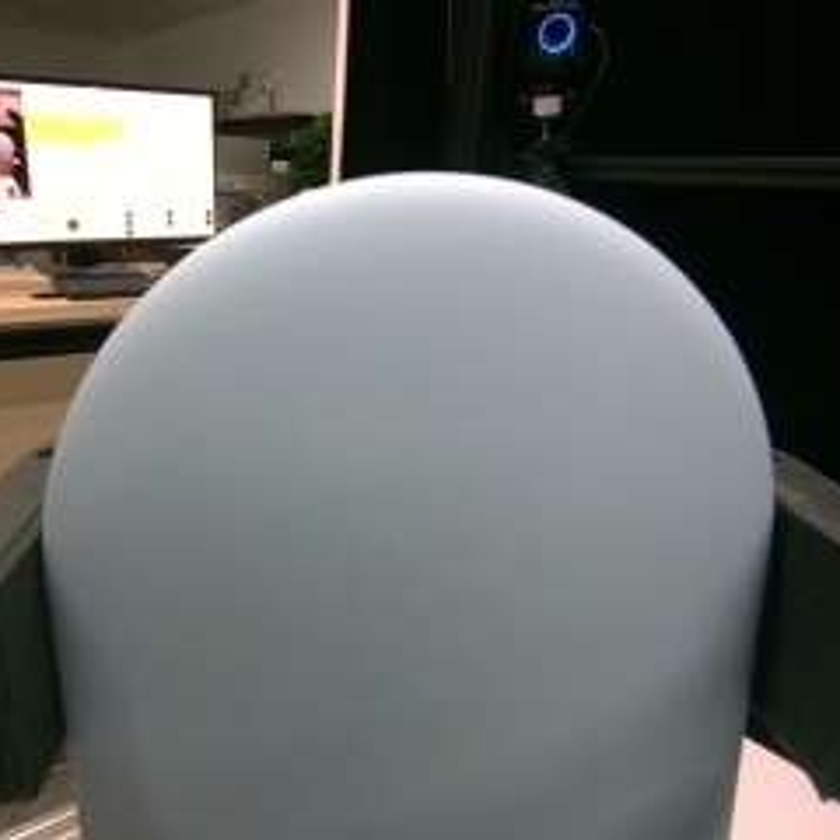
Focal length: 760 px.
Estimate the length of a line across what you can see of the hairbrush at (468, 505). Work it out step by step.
True span: about 7.5 cm
Opposite edges: (43, 505), (771, 505)
Span in pixels = 771 - 43 = 728 px
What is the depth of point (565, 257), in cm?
7.4
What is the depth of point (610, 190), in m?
1.173
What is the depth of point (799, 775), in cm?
46.7
